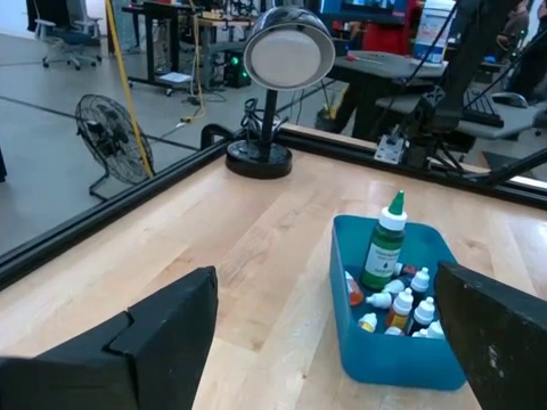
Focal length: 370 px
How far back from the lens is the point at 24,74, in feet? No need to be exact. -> 12 feet.
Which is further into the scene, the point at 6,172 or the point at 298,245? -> The point at 6,172.
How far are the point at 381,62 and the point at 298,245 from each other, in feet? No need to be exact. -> 3 feet.
